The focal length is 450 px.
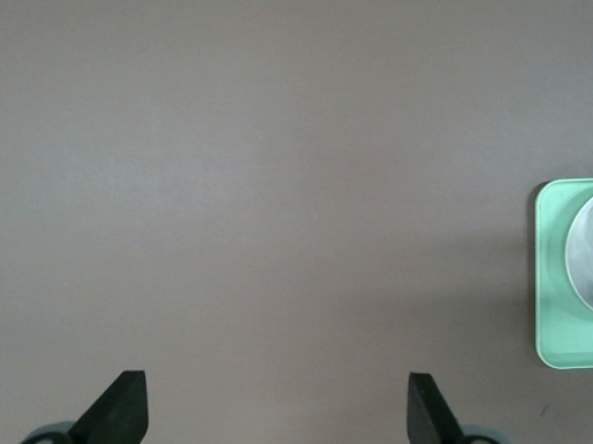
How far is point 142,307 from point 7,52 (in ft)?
1.283

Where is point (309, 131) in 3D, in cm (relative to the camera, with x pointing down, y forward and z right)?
(-12.1, 60.5, 1.7)

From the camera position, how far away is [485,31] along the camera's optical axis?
23.38 inches

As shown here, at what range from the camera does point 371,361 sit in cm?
61.4

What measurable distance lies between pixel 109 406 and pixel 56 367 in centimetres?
59.4

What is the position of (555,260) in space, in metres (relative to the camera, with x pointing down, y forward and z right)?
(0.053, 0.601, 0.356)

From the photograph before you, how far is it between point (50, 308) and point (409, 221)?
513 millimetres

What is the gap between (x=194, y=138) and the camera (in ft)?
2.009

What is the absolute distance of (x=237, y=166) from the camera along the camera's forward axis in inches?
24.06

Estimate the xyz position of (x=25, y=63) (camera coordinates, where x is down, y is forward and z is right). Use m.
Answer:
(-0.214, 0.612, -0.366)

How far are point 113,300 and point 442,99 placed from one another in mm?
529

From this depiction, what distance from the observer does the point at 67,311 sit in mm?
623

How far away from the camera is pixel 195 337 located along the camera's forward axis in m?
0.619

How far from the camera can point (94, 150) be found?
61.8 centimetres

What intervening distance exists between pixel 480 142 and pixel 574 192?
0.145m

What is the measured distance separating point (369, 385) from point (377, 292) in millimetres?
132

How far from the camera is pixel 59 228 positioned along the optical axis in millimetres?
621

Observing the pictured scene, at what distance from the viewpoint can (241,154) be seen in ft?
2.002
